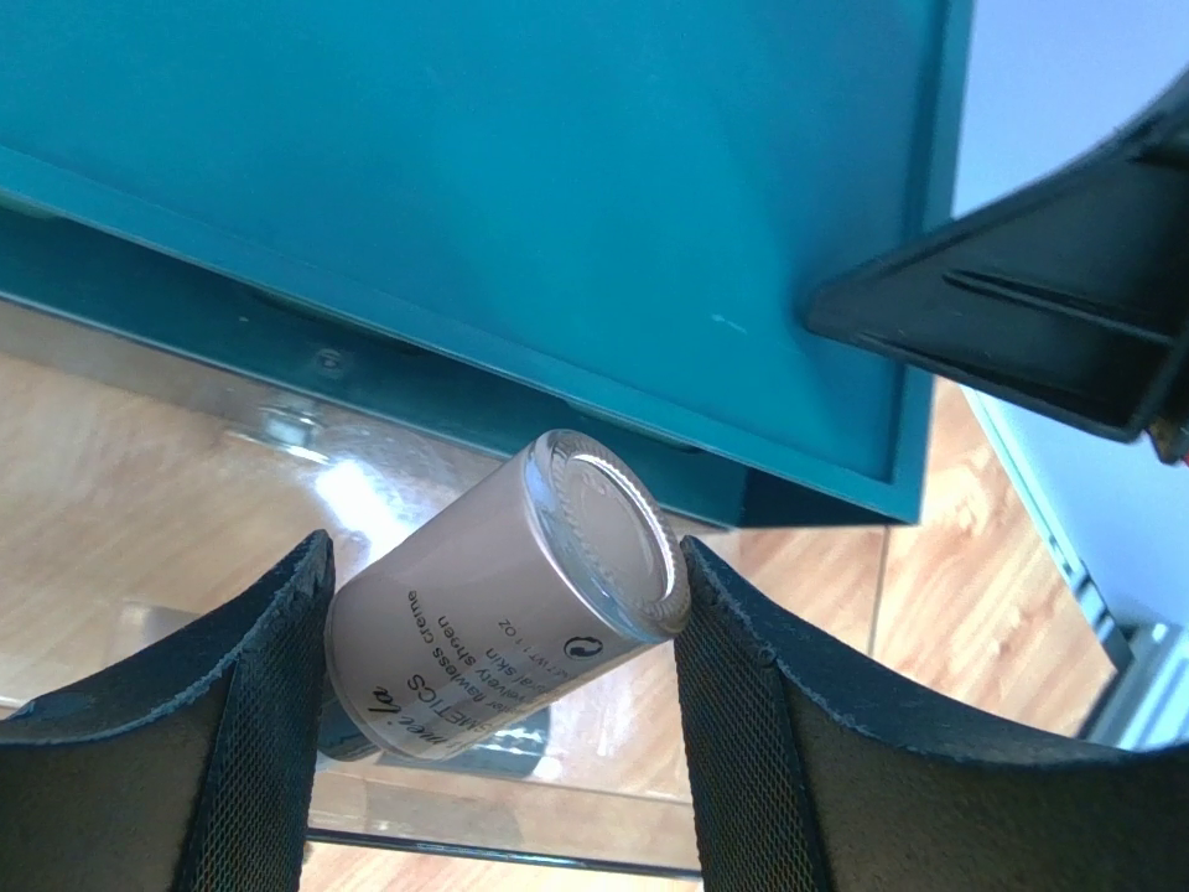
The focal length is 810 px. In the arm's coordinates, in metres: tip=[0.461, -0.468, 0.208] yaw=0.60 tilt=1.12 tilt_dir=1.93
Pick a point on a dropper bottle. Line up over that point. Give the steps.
Dropper bottle: at (491, 642)
Where the gripper would land: (508, 556)
Offset right in the image ≈ -0.015 m
Offset up in the image ≈ -0.014 m
Image right, in the arm's axes = (cos(yaw), sin(yaw)) = (cos(0.60), sin(0.60)) = (0.825, 0.565)
Image up, in the arm's axes = (-sin(yaw), cos(yaw)) = (-0.565, 0.825)
Move = offset right × image right + offset up × image up = -0.015 × (0.825, 0.565) + (-0.014) × (-0.565, 0.825) = (-0.004, -0.020) m
Goal = tip + move = (0.461, -0.468) + (-0.004, -0.020) = (0.457, -0.488) m
Distance to move = √((-0.004)² + (-0.020)²) = 0.02040 m
Lined up already (within 0.02 m)? 0.02040 ≥ 0.02, so no
